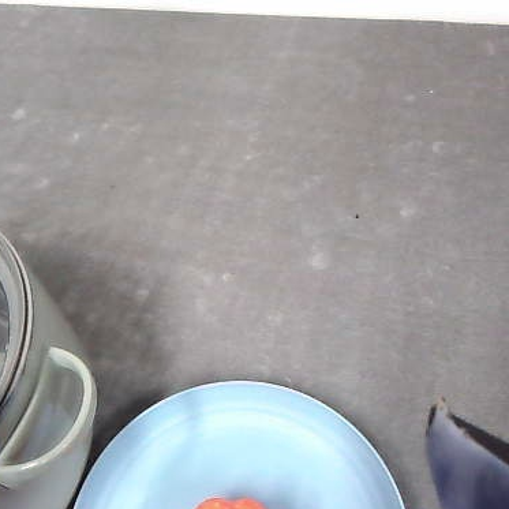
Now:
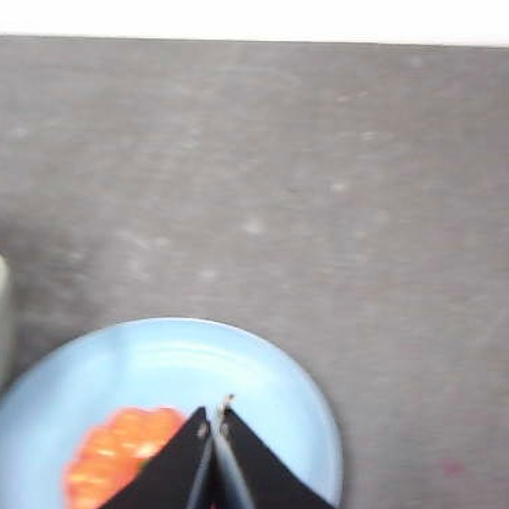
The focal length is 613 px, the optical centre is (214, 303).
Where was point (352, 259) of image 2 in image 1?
[420, 304]
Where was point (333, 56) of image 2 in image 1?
[400, 38]
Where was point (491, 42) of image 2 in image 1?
out of view
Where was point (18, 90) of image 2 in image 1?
[68, 82]
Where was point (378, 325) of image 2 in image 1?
[447, 383]
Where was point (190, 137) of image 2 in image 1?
[249, 146]
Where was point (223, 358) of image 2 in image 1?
[294, 421]
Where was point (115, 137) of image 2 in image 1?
[172, 145]
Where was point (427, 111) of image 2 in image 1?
[502, 115]
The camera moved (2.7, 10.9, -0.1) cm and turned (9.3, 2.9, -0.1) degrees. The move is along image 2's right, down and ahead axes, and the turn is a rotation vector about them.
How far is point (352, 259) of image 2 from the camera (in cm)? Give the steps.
In image 1: (420, 304)
Lens distortion: small
With the camera's turn undone = (420, 304) rotated by (-9.3, -2.9, 0.1) degrees = (388, 404)
Shift in y = 404 - 259 = 145 px
Pixels from centre = 404 - 303 = 101 px
Depth = (focal length * move down - pixels from centre * move ahead) / shift = (613 * 10.9 - 101 * (-0.1)) / 145 = (6681.7 - (-10.1)) / 145 = 6691.8 / 145 = 46.2 cm
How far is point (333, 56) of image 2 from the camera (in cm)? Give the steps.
In image 1: (400, 38)
Lens distortion: small
With the camera's turn undone = (400, 38) rotated by (-9.3, -2.9, 0.1) degrees = (358, 152)
Shift in y = 152 - 56 = 96 px
Pixels from centre = 152 - 303 = -151 px
Depth = (focal length * move down - pixels from centre * move ahead) / shift = (613 * 10.9 - (-151) * (-0.1)) / 96 = (6681.7 - 15.1) / 96 = 6666.6 / 96 = 69.4 cm
